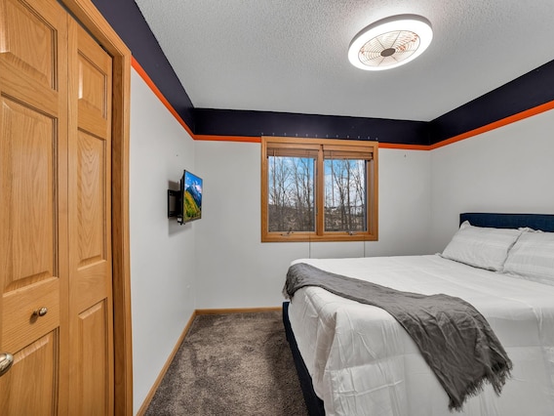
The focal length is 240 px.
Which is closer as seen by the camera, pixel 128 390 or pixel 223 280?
pixel 128 390

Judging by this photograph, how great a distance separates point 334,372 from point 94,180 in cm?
154

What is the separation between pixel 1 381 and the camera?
77 cm

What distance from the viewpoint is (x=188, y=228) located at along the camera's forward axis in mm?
2884

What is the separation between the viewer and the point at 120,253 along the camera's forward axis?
143 cm

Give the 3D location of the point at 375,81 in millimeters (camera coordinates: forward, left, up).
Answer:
(2486, -1050, 1330)

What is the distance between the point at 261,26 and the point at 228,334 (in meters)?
2.90

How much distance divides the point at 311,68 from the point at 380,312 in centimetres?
216

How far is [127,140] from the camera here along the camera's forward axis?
1460 mm

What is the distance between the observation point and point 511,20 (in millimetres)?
1624

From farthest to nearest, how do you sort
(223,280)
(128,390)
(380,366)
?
(223,280) > (128,390) > (380,366)

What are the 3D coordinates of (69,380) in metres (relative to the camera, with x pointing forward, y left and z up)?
(1.06, 0.88, -0.73)

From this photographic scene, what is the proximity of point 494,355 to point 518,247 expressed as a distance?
1264 mm

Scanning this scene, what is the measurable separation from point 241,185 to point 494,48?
9.40ft

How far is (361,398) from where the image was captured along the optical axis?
1.14 meters

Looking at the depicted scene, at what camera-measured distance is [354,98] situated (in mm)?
2873

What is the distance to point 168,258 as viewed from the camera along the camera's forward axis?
7.25 feet

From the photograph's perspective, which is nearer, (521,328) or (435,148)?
(521,328)

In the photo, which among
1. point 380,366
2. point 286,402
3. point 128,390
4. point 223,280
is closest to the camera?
point 380,366

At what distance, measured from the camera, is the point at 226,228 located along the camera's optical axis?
10.8ft

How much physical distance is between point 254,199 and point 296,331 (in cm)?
184

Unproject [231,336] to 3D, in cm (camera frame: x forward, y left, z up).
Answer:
(264, 48, -139)

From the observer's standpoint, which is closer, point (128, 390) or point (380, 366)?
point (380, 366)
